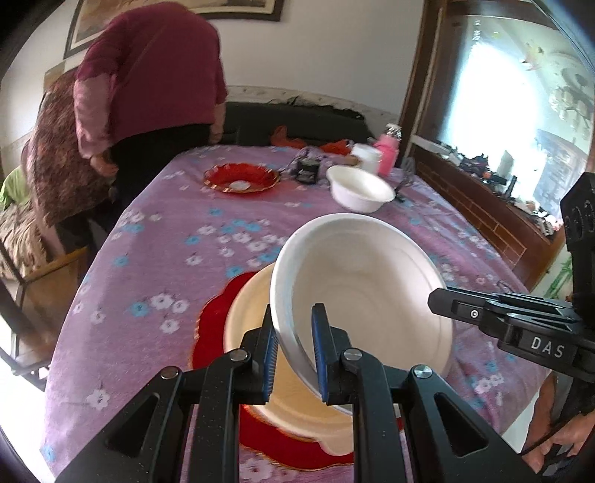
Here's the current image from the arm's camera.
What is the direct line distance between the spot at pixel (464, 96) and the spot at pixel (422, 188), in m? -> 1.277
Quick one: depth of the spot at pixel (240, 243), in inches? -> 13.2
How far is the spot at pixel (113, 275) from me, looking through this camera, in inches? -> 8.9
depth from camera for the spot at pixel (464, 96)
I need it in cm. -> 105.4
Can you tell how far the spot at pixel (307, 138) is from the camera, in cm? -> 142.8
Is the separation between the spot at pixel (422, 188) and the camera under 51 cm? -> Nope.
